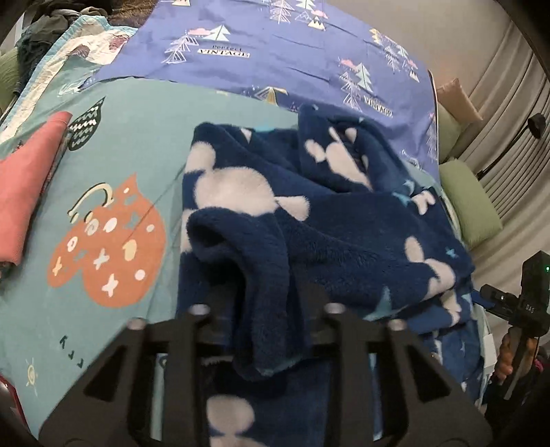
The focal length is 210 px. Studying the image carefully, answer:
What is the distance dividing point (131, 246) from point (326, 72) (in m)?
0.755

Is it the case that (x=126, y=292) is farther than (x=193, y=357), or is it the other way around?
(x=126, y=292)

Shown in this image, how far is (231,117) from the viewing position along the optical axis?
0.281 m

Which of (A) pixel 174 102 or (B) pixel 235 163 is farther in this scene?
(A) pixel 174 102

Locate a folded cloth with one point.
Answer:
(24, 186)

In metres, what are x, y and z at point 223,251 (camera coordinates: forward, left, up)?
(0.099, 0.020, -0.016)

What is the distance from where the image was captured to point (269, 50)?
0.546m

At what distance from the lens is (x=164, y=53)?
0.456m

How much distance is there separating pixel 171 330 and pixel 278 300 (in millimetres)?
48

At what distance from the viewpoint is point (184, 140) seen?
0.230 m

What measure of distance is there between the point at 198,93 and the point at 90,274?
0.324 m

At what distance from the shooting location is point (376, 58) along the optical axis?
677mm

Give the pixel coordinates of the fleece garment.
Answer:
(344,220)

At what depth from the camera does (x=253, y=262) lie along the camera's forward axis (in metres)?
0.093

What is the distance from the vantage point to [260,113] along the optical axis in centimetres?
30.9

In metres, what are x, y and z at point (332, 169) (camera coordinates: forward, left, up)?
(0.206, -0.067, 0.049)

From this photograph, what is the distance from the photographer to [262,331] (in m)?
0.081

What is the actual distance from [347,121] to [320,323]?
0.331 metres

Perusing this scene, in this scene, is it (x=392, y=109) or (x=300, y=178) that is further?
(x=392, y=109)

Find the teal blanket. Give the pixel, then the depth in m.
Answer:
(144, 138), 0.230 m
